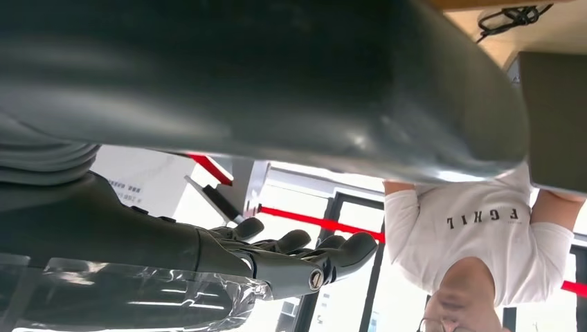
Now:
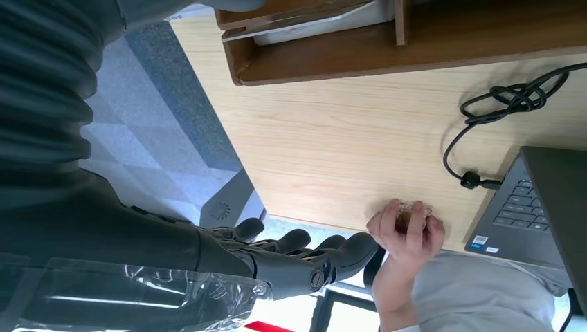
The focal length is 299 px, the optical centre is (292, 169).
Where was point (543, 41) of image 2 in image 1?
out of view
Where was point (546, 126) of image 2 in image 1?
[539, 35]
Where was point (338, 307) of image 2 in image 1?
[347, 206]
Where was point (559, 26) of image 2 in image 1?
out of view
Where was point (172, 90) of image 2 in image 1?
out of view
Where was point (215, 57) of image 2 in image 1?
out of view
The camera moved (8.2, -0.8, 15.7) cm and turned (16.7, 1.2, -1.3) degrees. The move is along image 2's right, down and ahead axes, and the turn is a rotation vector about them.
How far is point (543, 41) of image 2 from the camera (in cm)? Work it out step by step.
Match in image 1: out of view, so can't triangulate
Estimated depth ≈ 12.1 cm
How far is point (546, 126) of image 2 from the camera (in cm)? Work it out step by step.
Match in image 1: (539, 35)
Lens distortion: small
Corrected for the turn = (539, 35) rotated by (-16.7, -1.2, 1.3) degrees = (512, 136)
Parallax in x = 512 - 546 = -34 px
Pixels from centre = 512 - 292 = 220 px
Depth = (focal length * move right - pixels from centre * move ahead) / parallax = (299 * 8.2 - 220 * 15.7) / (-34) = (2451.8 - 3454) / (-34) = -1002.2 / (-34) = 29.5 cm
